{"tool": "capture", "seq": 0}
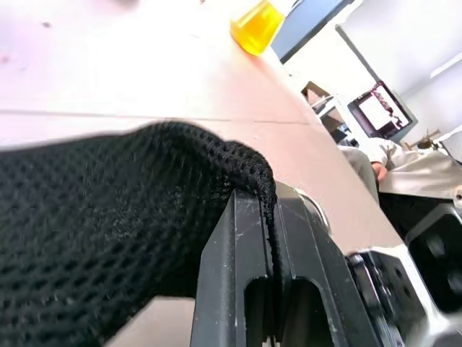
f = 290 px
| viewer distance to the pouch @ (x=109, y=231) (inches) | 3 |
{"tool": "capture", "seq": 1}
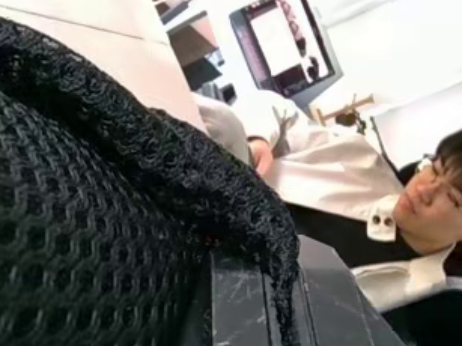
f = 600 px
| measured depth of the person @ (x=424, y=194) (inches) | 42 |
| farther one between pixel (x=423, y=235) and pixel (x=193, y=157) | pixel (x=423, y=235) |
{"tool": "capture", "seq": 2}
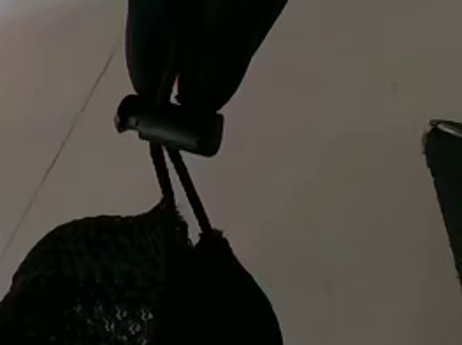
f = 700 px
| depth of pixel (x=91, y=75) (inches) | 18 |
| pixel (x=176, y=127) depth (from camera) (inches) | 4 |
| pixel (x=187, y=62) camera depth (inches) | 4 |
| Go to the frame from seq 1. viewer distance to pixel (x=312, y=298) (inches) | 3 |
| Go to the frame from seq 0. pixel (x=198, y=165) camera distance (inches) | 4 |
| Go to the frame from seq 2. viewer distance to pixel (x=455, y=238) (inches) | 4 |
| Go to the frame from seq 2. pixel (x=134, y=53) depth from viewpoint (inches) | 4 |
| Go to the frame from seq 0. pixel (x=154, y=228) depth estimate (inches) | 3 |
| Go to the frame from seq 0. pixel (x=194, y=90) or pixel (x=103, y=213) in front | pixel (x=103, y=213) |
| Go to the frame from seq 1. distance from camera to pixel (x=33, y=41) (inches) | 3 |
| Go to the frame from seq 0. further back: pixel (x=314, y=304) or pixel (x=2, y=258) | pixel (x=2, y=258) |
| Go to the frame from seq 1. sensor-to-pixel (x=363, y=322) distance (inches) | 3 |
